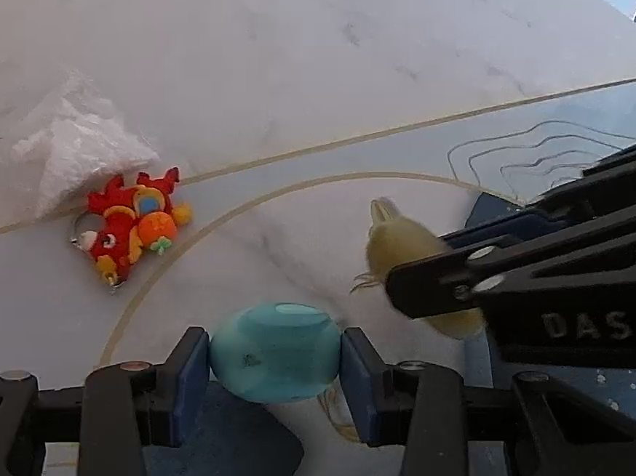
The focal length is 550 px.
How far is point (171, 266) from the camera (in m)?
0.210
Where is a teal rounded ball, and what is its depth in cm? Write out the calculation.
Location: (273, 354)
Opposite edges: (275, 304), (275, 402)
Apparent size = 402 - 304 = 98 px
Physical size ~ 2.8 cm
Distance from the camera = focal length * physical size / apparent size = 550 * 2.8 / 98 = 15.7 cm
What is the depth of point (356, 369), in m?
0.120
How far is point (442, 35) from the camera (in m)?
0.358
